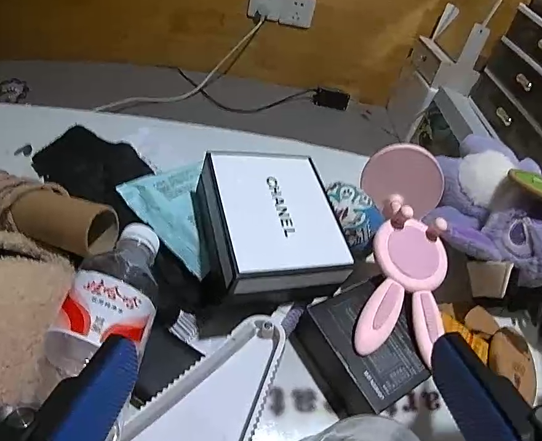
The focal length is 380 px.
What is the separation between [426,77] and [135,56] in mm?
788

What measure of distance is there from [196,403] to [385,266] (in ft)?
0.592

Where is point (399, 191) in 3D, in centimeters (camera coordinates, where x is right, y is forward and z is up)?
(14.5, 40.8, 3.3)

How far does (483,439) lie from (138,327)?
189 mm

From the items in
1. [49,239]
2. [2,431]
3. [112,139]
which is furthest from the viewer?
[112,139]

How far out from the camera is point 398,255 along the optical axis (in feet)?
0.998

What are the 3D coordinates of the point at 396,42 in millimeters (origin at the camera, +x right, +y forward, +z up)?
(340, 916, 491)

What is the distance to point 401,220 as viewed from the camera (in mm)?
315

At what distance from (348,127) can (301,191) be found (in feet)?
2.282

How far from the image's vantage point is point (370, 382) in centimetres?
24.9

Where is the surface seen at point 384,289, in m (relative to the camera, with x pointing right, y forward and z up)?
(0.090, 0.288, -0.054)

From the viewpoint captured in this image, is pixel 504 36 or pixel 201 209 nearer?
pixel 201 209

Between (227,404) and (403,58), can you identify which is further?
(403,58)

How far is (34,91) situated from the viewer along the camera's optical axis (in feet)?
2.670

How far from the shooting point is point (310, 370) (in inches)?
11.55

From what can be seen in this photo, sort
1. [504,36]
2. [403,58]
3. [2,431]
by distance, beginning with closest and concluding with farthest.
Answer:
1. [2,431]
2. [504,36]
3. [403,58]

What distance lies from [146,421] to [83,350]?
6.8cm

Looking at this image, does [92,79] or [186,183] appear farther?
[92,79]

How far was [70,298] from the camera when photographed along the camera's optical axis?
7.79 inches

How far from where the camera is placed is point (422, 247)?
314 millimetres

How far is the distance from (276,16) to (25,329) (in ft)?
3.066

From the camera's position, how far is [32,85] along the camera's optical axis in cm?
83.3

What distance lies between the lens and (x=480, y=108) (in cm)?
74.0
